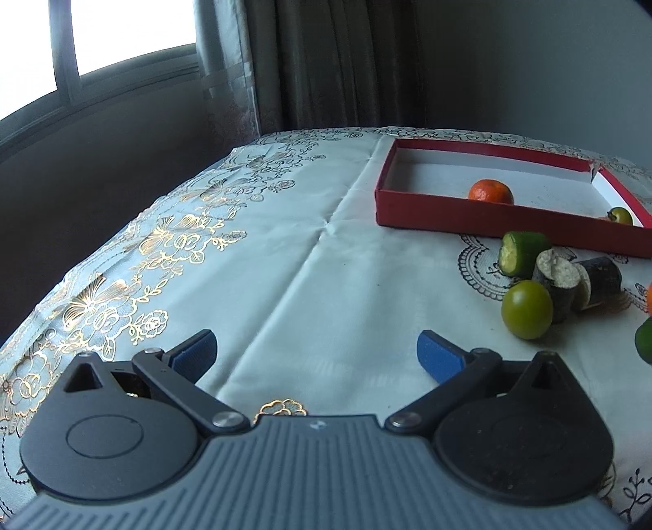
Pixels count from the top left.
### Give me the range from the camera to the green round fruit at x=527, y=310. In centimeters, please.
It's 13.5cm away.

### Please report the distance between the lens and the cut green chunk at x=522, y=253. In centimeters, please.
The cut green chunk at x=522, y=253 sits about 17.5cm away.

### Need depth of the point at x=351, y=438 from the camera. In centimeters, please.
The point at x=351, y=438 sits about 5.6cm away.

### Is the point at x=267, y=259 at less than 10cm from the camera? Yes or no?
No

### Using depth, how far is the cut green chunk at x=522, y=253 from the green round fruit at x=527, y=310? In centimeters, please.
I'd say 5.7cm.

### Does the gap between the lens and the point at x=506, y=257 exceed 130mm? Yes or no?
Yes

